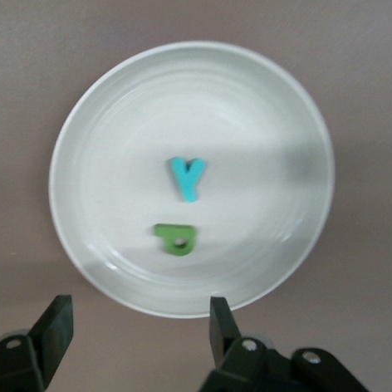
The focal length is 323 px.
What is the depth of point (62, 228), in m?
0.224
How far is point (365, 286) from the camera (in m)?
0.280
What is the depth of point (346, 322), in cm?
28.9
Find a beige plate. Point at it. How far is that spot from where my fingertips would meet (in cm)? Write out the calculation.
Where the fingertips would meet: pixel (143, 311), depth ≈ 16.4 cm
Beige plate: pixel (105, 118), depth ≈ 22.0 cm
Forward = object depth - fingertip depth = 22.0 - 16.4 = 5.6 cm
Right of the fingertips ≈ -3.0 cm
Down from the fingertips ≈ -11.2 cm
Total distance = √(forward² + right² + down²) = √(5.6² + (-3.0)² + (-11.2)²) = 12.9 cm
